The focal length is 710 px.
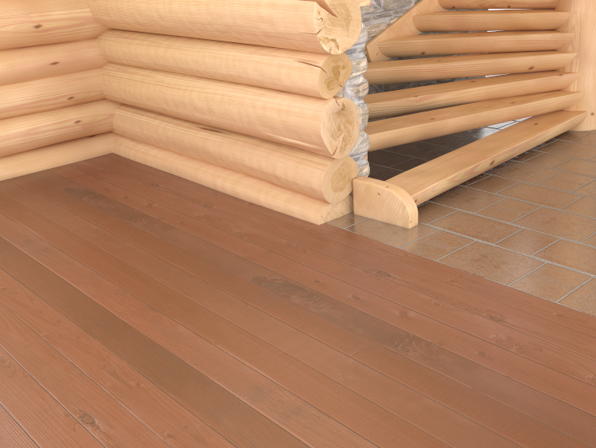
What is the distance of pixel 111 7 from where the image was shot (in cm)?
630

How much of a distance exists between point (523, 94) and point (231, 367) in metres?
4.52

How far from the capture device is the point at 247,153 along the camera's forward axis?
18.3 feet

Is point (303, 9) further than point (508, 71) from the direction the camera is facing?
No

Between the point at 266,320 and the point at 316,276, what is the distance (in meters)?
0.59

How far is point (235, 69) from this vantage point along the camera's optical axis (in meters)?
5.33

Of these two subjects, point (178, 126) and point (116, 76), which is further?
point (116, 76)

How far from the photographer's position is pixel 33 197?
604 cm

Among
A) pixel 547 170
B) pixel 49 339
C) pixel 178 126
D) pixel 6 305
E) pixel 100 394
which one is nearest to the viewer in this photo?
pixel 100 394

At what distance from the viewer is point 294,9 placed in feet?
15.1

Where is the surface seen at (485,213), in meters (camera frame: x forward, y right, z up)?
(5.07, 1.36, 0.08)

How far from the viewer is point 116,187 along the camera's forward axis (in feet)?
20.1

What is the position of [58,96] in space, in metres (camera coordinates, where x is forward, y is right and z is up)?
(6.74, -2.25, 1.19)

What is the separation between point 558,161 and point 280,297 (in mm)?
3246

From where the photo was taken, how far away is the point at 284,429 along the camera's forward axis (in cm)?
295

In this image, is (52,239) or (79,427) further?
(52,239)

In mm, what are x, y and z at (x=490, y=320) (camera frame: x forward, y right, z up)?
(3663, 1011, -507)

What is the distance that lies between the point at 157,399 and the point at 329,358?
84 cm

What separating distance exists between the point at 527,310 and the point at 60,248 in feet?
10.3

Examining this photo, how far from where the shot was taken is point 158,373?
3.41 metres

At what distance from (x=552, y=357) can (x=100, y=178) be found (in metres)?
4.42

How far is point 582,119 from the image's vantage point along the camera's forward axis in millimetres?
6819

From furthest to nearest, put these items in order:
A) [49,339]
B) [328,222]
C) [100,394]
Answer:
[328,222] → [49,339] → [100,394]
